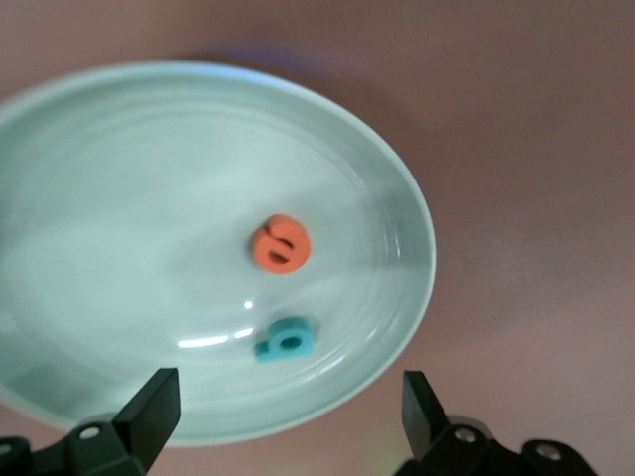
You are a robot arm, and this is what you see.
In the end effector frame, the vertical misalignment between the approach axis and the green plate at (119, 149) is 95 millimetres up.
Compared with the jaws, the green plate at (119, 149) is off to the left.
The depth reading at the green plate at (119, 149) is 138 millimetres.
